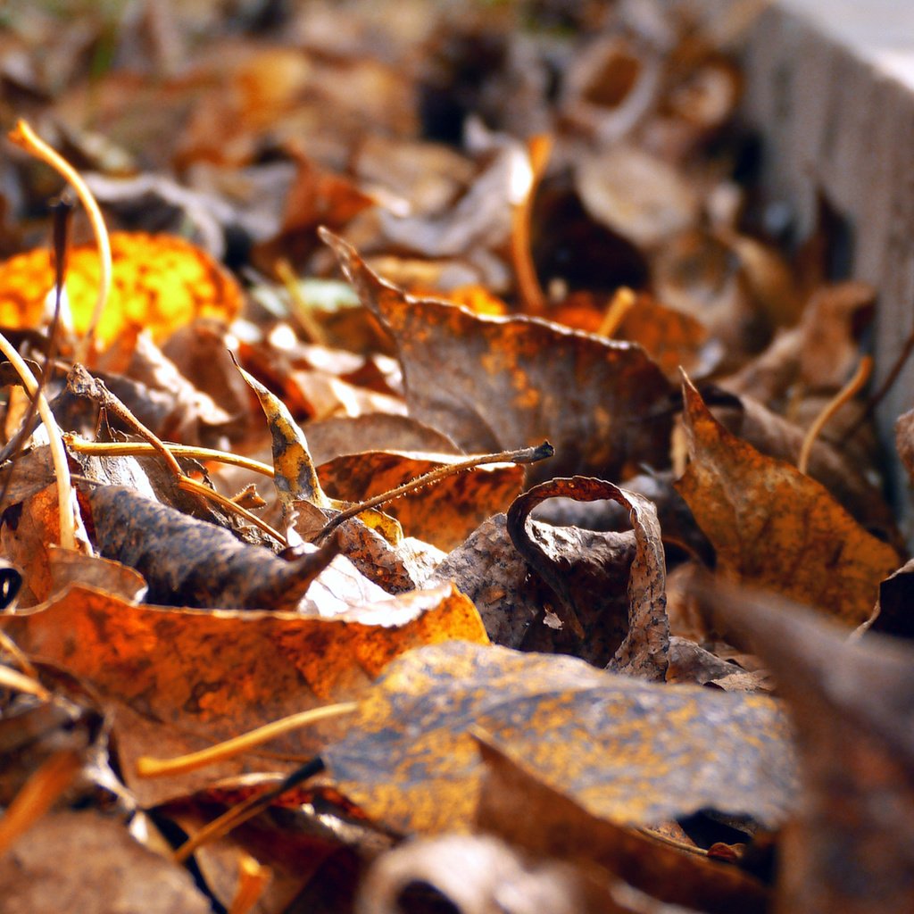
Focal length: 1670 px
Seen from the camera, which is farther off, the crumpled leaf located at <228, 669> or the thin stick located at <94, 219>? Answer: the thin stick
